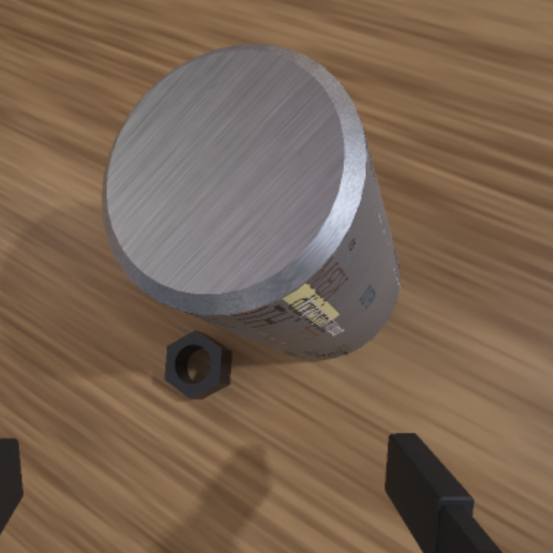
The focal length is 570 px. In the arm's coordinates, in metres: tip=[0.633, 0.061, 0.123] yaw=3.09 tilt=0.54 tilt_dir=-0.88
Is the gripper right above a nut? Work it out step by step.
Nut: at (182, 360)
Spot straight below the gripper: (289, 447)
Gap right in the picture ≈ -0.047 m
Gap up in the picture ≈ 0.038 m
Picture right, in the arm's axes = (cos(yaw), sin(yaw)) = (cos(3.09), sin(3.09)) = (-0.999, 0.052)
Picture up, in the arm's axes = (-sin(yaw), cos(yaw)) = (-0.052, -0.999)
Move = gap right × picture right + gap up × picture up = -0.047 × (-0.999, 0.052) + 0.038 × (-0.052, -0.999) = (0.045, -0.040) m
Goal = tip + move = (0.633, 0.061) + (0.045, -0.040) = (0.678, 0.021) m
Length of the move = √(0.045² + (-0.040)²) = 0.060 m
Lined up (within 0.02 m)? 0.060 ≥ 0.02, so no
